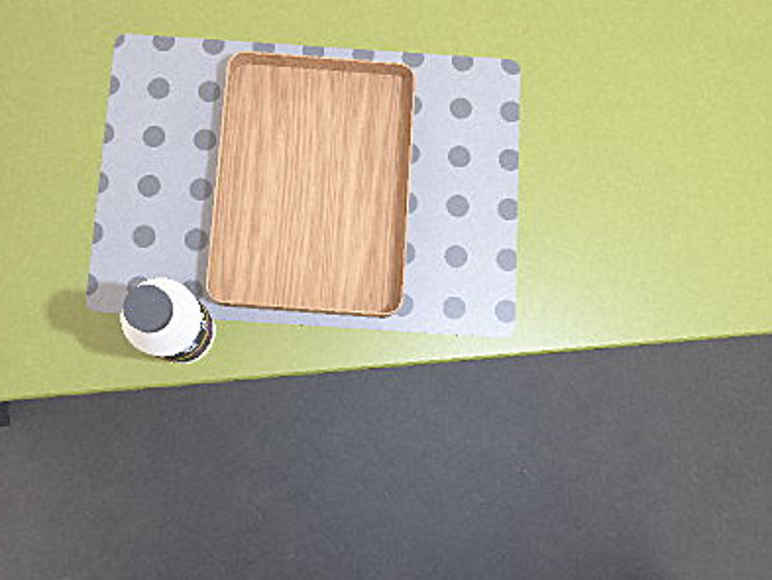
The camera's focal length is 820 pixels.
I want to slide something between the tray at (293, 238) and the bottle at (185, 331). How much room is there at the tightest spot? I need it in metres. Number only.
0.009
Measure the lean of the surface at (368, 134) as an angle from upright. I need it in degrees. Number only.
90
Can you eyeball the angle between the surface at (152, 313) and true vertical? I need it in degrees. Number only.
89
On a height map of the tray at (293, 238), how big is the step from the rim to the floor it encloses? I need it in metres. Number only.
0.023
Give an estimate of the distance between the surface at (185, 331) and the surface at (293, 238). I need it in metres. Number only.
0.162
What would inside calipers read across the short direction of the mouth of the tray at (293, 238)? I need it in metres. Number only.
0.155
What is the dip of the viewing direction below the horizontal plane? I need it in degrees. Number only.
80
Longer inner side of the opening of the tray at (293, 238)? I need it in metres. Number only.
0.210
